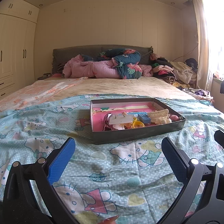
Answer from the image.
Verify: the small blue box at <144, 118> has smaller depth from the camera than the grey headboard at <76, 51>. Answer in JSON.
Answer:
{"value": true}
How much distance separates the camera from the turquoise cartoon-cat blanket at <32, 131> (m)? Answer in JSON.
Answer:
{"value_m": 0.27}
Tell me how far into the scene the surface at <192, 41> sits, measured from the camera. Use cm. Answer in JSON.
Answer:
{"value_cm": 142}
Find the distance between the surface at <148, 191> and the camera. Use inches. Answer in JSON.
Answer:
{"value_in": 6}
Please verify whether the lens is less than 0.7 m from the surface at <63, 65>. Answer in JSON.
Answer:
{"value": false}
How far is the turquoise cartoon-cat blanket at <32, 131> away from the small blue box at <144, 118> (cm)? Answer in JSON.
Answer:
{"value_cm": 37}
